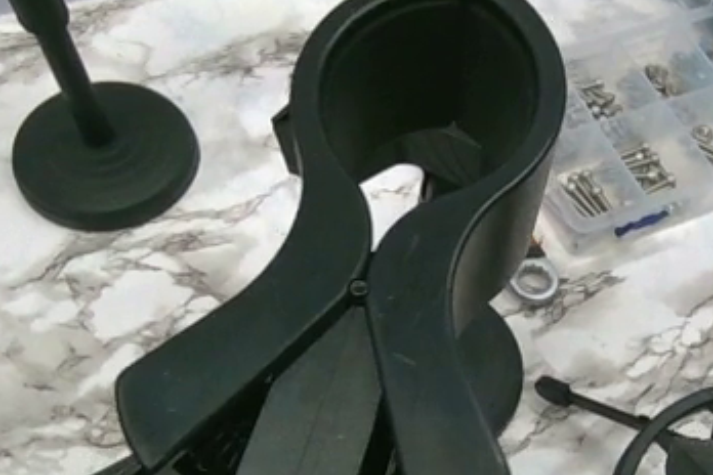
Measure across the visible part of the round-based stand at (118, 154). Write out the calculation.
Actual size ≈ 10.8 cm
Edge pixels: (17, 179), (196, 135)
Size in the image = √((196 - 17)² + (179 - 135)²) = 184 px
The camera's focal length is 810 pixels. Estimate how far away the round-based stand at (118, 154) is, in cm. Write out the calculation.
Distance = focal length · actual size / size in the image = 810 · 10.8 / 184 = 47.5 cm
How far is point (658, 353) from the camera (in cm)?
48.6
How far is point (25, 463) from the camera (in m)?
0.418
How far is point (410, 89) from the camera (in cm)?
15.3
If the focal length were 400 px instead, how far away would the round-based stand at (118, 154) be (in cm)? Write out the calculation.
Distance = focal length · actual size / size in the image = 400 · 10.8 / 184 = 23.5 cm
